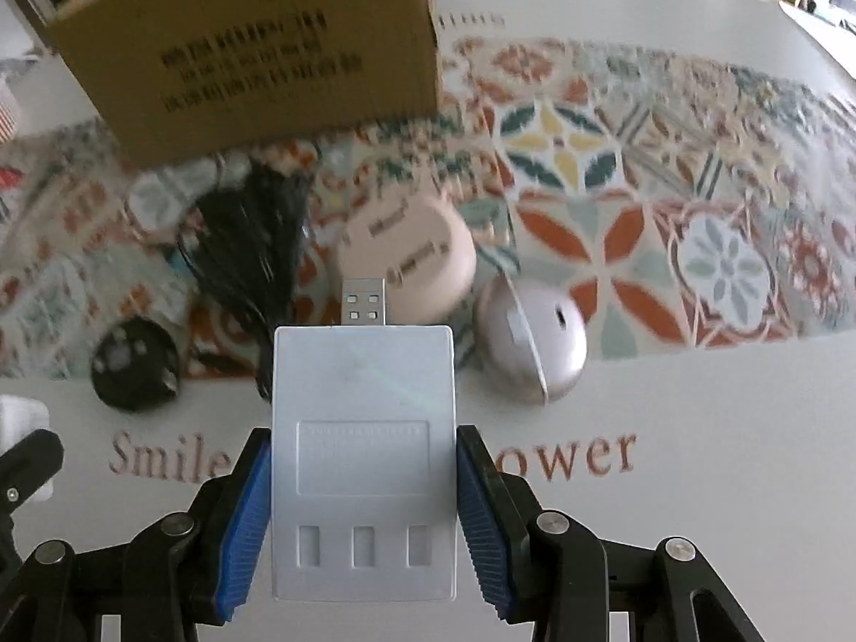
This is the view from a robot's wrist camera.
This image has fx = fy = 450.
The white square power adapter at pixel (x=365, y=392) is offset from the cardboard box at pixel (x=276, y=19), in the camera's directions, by 48 mm to the right, 185 mm down and 90 mm back.
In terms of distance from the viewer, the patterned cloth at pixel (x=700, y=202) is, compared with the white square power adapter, farther.
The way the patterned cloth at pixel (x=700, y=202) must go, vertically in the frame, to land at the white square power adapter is down.
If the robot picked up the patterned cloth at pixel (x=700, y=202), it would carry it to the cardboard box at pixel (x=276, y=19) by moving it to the left in the frame.
